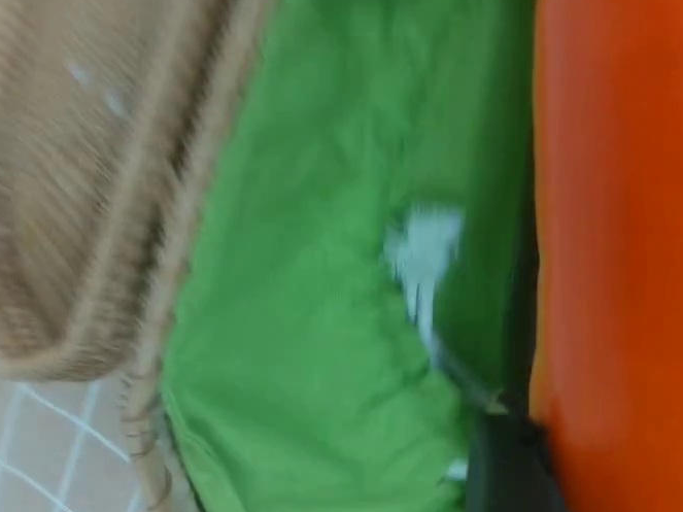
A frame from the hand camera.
The depth of the carrot seen at <677, 179> is 0.10 m.
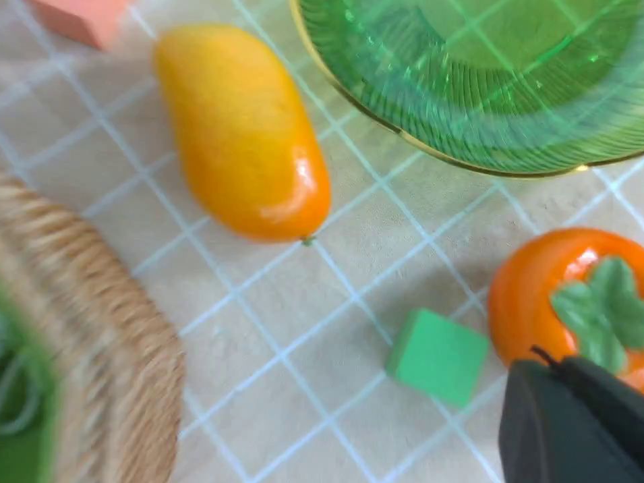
The depth of the spot at <363, 225> is 0.33 m.
